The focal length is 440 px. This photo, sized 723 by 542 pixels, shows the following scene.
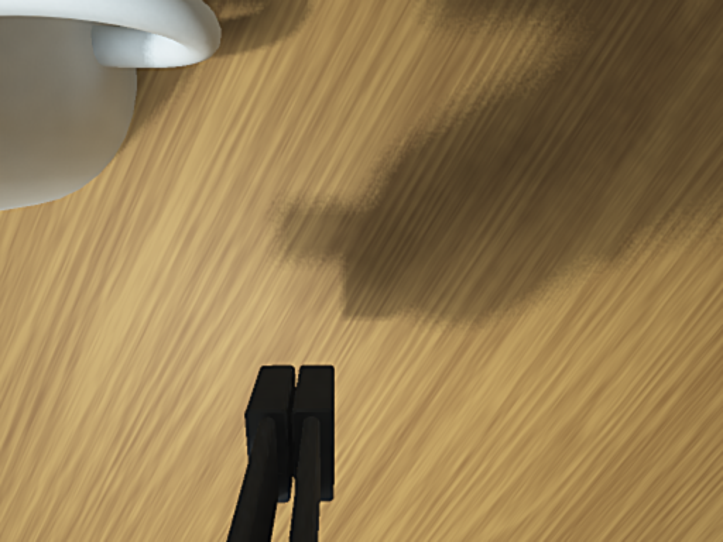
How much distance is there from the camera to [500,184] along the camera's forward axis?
0.15 metres

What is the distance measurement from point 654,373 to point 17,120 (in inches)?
8.43

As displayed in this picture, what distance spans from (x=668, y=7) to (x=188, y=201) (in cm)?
16.4

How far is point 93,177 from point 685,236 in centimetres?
20.3

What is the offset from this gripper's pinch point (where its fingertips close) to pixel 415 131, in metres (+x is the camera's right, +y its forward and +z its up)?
(0.033, 0.034, 0.079)

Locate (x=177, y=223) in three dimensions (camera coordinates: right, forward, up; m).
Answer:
(-0.062, 0.148, 0.016)

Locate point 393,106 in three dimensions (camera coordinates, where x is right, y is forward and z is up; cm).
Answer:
(1.0, 14.0, 5.3)

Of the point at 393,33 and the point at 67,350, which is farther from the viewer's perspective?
the point at 67,350

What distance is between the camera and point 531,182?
5.83 inches

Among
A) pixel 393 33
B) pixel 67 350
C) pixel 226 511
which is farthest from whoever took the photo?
pixel 226 511

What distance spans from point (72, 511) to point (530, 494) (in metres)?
0.19

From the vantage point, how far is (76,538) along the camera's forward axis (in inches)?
7.08

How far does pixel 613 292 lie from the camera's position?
6.28 inches

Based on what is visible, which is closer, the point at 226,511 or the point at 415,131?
the point at 415,131

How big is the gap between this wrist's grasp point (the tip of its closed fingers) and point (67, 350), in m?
0.10

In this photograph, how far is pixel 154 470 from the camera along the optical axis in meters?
0.17

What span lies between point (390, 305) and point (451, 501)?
3.58 inches

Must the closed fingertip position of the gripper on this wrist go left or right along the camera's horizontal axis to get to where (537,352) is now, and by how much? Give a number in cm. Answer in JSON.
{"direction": "right", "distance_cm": 8.2}

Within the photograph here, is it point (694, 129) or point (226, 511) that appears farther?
point (226, 511)

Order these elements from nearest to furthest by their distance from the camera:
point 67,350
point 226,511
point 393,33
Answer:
point 393,33, point 67,350, point 226,511

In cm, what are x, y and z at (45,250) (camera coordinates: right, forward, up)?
(-10.8, 14.9, 0.7)

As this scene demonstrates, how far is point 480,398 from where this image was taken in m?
0.17

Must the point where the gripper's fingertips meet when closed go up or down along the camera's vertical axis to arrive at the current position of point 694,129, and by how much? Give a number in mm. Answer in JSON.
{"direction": "up", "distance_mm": 81}

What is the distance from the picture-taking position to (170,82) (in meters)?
0.14

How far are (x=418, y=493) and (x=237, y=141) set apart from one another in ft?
0.50

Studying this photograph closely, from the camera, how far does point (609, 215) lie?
0.498 feet

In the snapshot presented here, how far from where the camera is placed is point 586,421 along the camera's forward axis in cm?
17.3
